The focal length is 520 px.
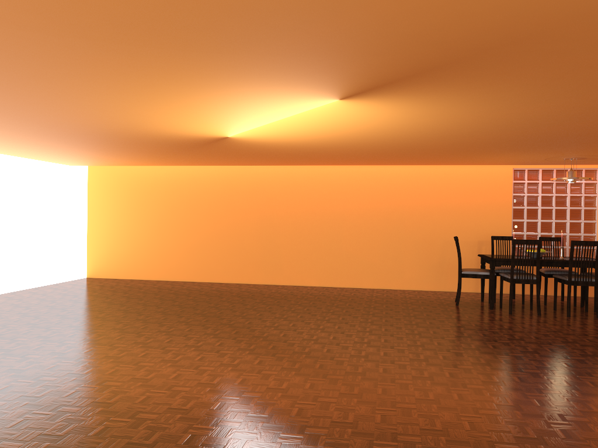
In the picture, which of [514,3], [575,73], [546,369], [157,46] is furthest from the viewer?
[546,369]

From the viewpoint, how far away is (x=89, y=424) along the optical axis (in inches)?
96.0

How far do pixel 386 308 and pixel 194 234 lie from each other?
3380mm

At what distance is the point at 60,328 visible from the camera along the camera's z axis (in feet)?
14.7

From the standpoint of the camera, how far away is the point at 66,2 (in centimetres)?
177

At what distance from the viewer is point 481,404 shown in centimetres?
278

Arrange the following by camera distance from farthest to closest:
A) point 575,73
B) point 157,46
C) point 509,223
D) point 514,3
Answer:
point 509,223
point 575,73
point 157,46
point 514,3

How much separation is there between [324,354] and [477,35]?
2.47 m

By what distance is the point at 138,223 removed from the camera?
799 cm

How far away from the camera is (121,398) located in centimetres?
279

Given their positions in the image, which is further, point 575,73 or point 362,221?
point 362,221

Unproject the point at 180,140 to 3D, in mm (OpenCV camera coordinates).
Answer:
(-1133, -799, 4938)

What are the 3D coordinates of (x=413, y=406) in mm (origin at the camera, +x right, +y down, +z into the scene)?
(606, 966, 2733)

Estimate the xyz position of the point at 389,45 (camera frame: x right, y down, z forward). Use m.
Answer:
(0.38, -0.75, 2.16)

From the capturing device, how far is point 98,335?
4.24 metres

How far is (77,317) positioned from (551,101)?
4423 mm

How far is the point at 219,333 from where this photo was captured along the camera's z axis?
439cm

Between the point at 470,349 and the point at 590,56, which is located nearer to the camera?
the point at 590,56

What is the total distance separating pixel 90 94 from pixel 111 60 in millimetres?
799

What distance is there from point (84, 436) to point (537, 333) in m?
3.80

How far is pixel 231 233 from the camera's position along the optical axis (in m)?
7.73

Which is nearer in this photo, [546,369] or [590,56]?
[590,56]

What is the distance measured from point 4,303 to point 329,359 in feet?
13.1
